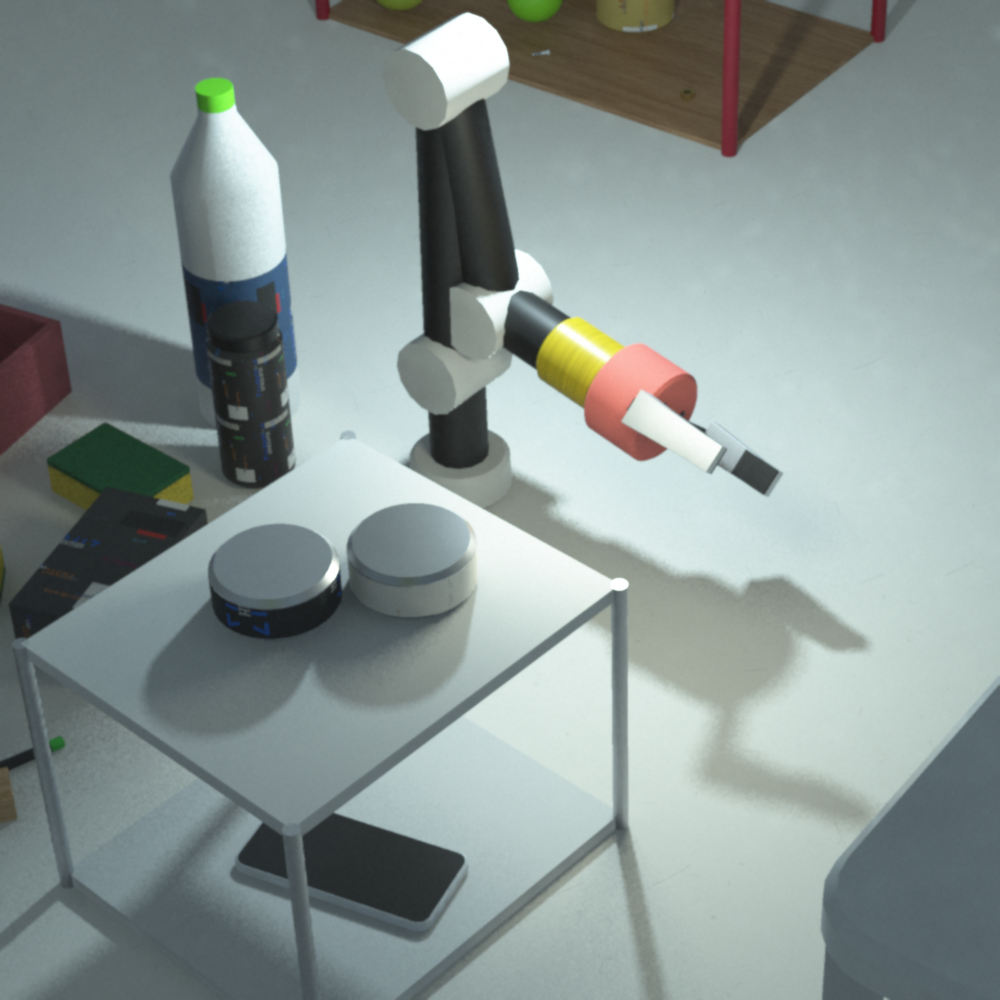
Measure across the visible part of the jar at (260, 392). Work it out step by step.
Physical span ≈ 6.0 cm
Edges: (213, 398), (287, 390)
Span in pixels = √((287 − 213)² + (398 − 390)²) = 74 px
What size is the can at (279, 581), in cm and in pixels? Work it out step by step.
Physical span ≈ 8.3 cm
Edges: (210, 588), (340, 575)
Span in pixels = √((340 − 210)² + (588 − 575)²) = 131 px
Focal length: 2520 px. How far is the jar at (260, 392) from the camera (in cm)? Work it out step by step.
Depth = focal length × physical span / span in pixels = 2520 × 6.0 / 74 = 204.3 cm
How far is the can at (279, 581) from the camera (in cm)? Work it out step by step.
Depth = focal length × physical span / span in pixels = 2520 × 8.3 / 131 = 159.7 cm
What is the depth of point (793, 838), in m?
1.769
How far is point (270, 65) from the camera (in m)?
2.694
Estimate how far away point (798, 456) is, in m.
2.118
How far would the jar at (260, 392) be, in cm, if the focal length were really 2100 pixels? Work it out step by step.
Depth = focal length × physical span / span in pixels = 2100 × 6.0 / 74 = 170.3 cm
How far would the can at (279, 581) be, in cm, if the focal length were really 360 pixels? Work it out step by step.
Depth = focal length × physical span / span in pixels = 360 × 8.3 / 131 = 22.8 cm
